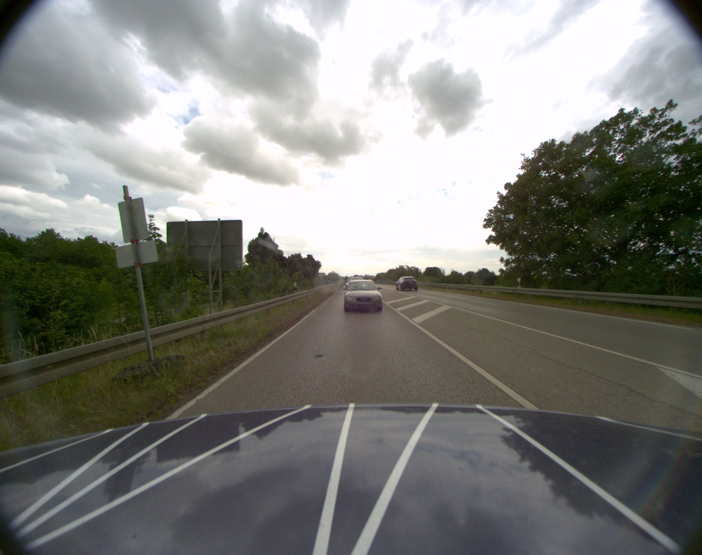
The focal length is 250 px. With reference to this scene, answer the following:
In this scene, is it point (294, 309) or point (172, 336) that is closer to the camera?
point (172, 336)

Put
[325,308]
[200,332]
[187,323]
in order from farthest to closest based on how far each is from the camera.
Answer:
[325,308], [187,323], [200,332]

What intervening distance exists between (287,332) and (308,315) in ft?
11.3

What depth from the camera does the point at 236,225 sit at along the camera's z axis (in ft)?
24.1

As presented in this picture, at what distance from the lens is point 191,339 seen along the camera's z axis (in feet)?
16.0

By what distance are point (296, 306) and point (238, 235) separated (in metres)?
6.12

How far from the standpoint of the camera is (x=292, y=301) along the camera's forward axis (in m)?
12.4

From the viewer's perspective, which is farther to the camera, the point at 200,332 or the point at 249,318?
the point at 249,318

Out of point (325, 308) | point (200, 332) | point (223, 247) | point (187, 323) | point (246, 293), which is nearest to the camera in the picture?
point (200, 332)

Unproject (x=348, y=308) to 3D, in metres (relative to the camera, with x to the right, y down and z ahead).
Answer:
(-0.18, 1.27, 10.95)

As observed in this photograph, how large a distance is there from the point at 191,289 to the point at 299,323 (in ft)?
12.3

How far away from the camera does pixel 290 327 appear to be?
837cm

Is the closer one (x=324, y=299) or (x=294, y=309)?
(x=294, y=309)

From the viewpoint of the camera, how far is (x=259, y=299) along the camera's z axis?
45.0 ft

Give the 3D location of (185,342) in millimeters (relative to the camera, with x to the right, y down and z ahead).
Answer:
(-3188, 1181, 4713)

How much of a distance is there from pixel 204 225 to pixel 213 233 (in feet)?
1.07

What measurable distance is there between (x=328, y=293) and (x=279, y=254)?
29.3ft

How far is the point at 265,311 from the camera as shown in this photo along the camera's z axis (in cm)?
879

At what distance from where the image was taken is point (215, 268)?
7.25 meters

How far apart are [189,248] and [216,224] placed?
1240mm

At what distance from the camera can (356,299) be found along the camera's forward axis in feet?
34.9

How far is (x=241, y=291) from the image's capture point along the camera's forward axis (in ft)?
39.7

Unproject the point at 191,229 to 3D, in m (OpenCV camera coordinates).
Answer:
(-4.98, -1.56, 7.61)
